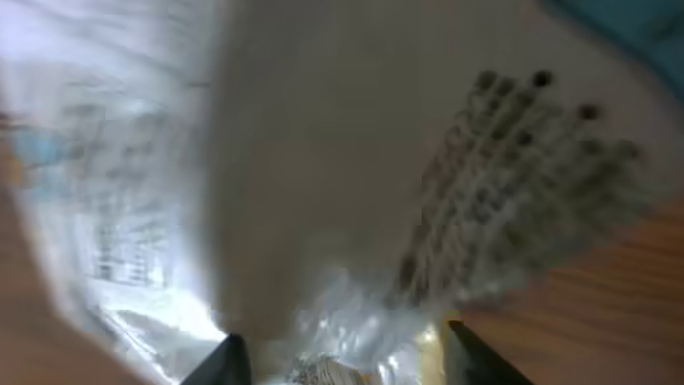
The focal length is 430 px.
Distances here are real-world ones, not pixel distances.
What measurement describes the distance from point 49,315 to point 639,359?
22.3 cm

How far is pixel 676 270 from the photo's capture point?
0.123 metres

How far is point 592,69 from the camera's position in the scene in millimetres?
90

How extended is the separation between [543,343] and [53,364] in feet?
0.685

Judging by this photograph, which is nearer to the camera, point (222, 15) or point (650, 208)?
point (222, 15)

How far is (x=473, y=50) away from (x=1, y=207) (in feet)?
0.461

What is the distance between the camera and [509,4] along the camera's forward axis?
0.275 feet

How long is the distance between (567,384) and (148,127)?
17.5cm

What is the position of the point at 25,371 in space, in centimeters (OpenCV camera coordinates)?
(-15.0, 8.5, 19.5)

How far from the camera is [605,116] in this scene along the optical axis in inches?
3.80

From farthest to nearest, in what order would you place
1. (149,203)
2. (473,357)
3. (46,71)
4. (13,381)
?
(13,381) > (149,203) > (46,71) > (473,357)

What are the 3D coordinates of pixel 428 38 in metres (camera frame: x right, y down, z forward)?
(0.018, -0.032, 0.089)

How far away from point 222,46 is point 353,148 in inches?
1.50

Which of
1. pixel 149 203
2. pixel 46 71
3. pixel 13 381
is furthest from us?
pixel 13 381

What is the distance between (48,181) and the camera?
11.9 cm

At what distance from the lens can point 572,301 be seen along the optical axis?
0.135 meters

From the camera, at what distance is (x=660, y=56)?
88 mm

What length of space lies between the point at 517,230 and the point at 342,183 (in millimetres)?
50

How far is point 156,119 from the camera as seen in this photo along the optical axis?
0.346ft

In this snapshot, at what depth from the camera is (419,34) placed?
3.50 inches

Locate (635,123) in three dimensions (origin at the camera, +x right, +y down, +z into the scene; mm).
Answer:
(66, -15, 97)

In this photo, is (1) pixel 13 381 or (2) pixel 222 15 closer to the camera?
(2) pixel 222 15
